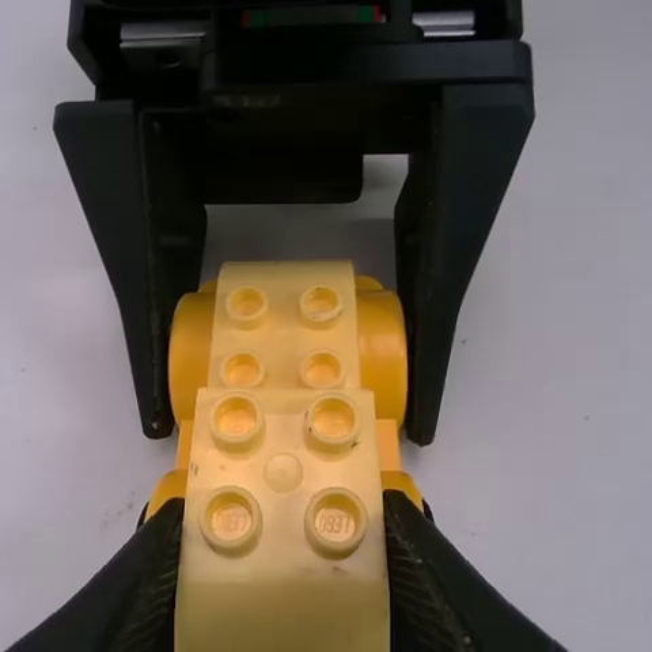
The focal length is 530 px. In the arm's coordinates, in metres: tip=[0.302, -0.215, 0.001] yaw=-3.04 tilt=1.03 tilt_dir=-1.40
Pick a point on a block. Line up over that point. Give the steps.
Block: pixel (283, 603)
Spot straight below the gripper: (286, 523)
Error right in the image ≈ 0.001 m
Error up in the image ≈ -0.013 m
Image right, in the arm's axes = (cos(yaw), sin(yaw)) = (cos(-3.04), sin(-3.04)) = (-0.995, -0.101)
Image up, in the arm's axes = (-sin(yaw), cos(yaw)) = (0.101, -0.995)
Move = error right × image right + error up × image up = 0.001 × (-0.995, -0.101) + (-0.013) × (0.101, -0.995) = (-0.002, 0.013) m
New position = tip + move = (0.302, -0.215) + (-0.002, 0.013) = (0.300, -0.202) m
Distance to move = √((-0.002)² + 0.013²) = 0.013 m
Lined up to begin with (within 0.02 m)? 0.013 < 0.02, so yes
